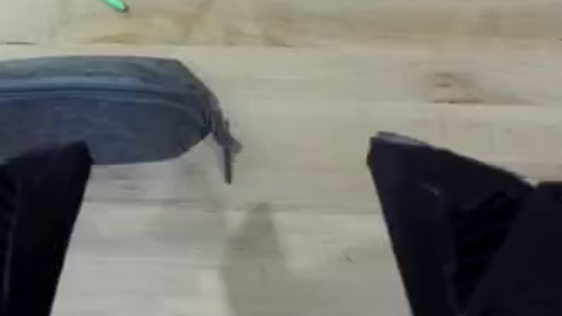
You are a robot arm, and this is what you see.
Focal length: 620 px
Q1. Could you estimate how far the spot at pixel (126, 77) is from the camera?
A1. From the look of it, the spot at pixel (126, 77) is 415 millimetres from the camera.

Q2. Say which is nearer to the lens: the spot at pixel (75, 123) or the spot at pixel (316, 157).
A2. Of the spot at pixel (75, 123) and the spot at pixel (316, 157), the lower depth value goes to the spot at pixel (75, 123).

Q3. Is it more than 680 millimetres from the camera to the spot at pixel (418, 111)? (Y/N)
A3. N

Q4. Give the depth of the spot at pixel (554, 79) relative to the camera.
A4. From the viewpoint of this photo, the spot at pixel (554, 79) is 511 millimetres away.

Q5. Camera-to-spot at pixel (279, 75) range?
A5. The camera is separated from the spot at pixel (279, 75) by 511 millimetres.

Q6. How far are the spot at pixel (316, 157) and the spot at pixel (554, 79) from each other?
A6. As the crow flies, the spot at pixel (316, 157) to the spot at pixel (554, 79) is 198 millimetres.

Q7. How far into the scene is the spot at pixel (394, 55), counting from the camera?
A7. The spot at pixel (394, 55) sits 514 millimetres from the camera.

